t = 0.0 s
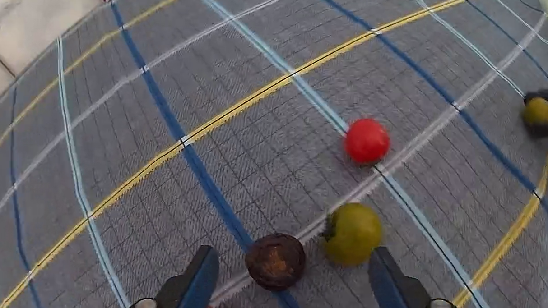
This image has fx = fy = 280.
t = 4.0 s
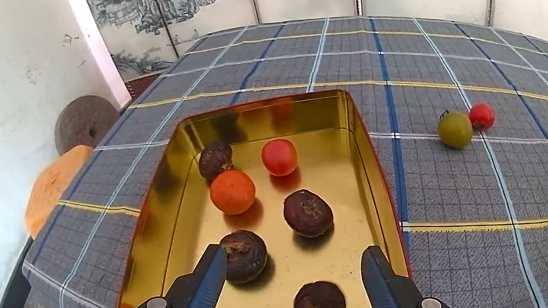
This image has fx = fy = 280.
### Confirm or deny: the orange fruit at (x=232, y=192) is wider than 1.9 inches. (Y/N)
N

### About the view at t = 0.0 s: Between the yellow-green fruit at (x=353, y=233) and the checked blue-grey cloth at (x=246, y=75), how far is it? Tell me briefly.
Looks like 6.3 inches.

